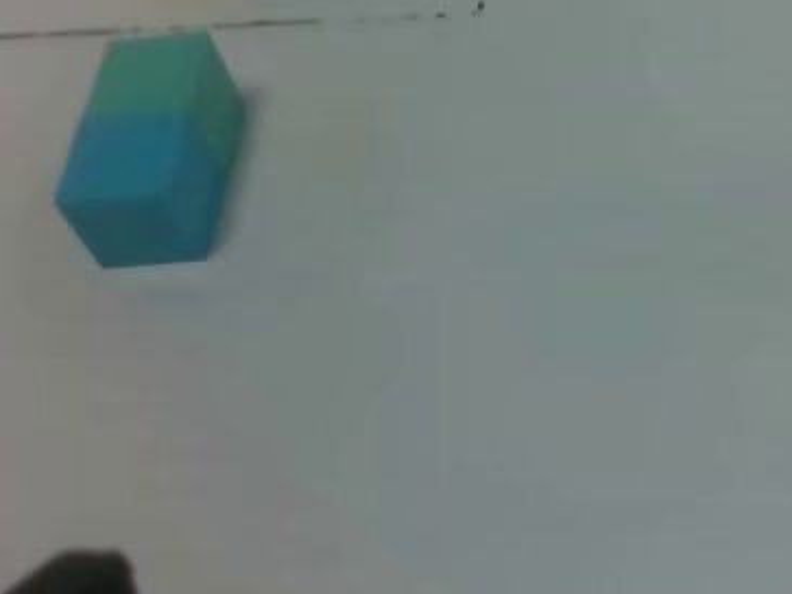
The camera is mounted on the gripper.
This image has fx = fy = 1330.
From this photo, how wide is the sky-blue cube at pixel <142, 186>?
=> 0.059 m
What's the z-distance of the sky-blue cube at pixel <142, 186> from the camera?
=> 0.466 m
